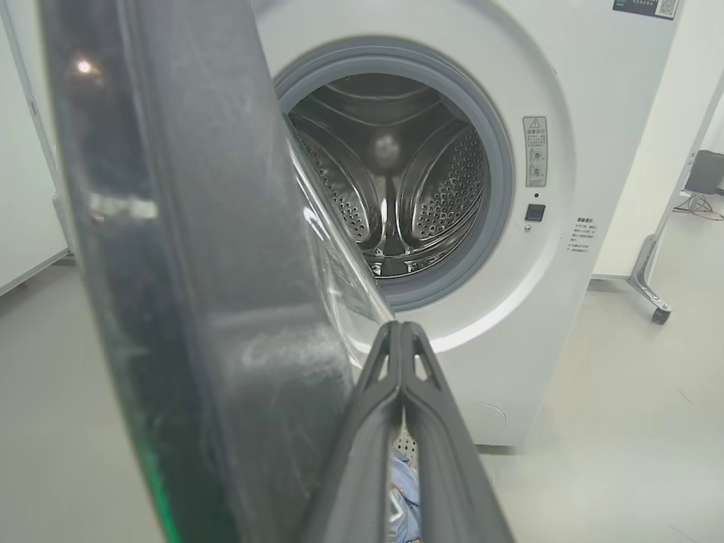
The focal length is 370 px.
Measure the straight-line distance from the spot at <74, 445> to the spot at <600, 433>. [mm] Roughly is fine. Just the number.
1014
Please tell me the depth of the spot at <74, 445> as seen from the camera. [mm] Roughly is fine. Just the number.
679
What is the true 3D distance from the spot at <584, 418> to the spot at <506, 361>, in mm? Roughly is fine. Just the number.
364
distance camera the spot at <372, 215>
[mm] Roughly is fine. Just the number.
841
More than 3000 mm between the camera and the spot at <691, 330>? Reply YES or NO.
NO.
Report the depth value at the spot at <581, 155>. [mm] Roughly is fine. Just the number.
411
Judge whether the spot at <584, 418> lies more than 2000 mm away from the camera. Reply YES or NO.
NO.
Please determine whether the spot at <600, 433> is closer to the camera than the spot at <506, 361>. Reply YES or NO.
NO.
